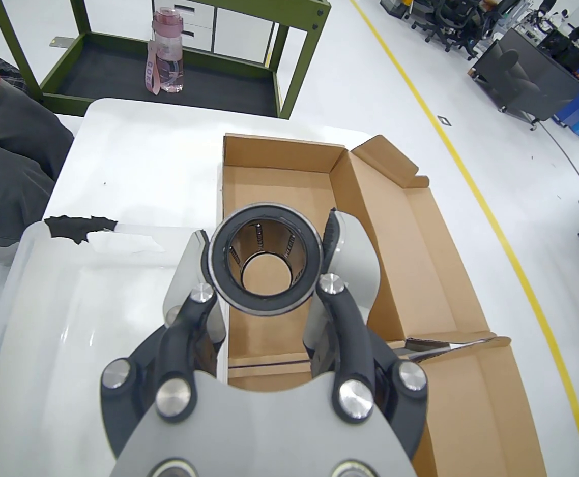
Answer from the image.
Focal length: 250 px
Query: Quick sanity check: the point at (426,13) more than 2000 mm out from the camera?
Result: Yes
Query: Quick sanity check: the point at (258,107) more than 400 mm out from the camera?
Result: Yes
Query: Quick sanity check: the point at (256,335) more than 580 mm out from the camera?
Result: No
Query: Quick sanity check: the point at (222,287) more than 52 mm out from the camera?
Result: Yes
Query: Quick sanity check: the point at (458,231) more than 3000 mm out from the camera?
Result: No
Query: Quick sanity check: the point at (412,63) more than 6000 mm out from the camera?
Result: No
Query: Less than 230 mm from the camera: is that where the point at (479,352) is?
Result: No
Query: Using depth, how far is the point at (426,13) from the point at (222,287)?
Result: 5175 mm
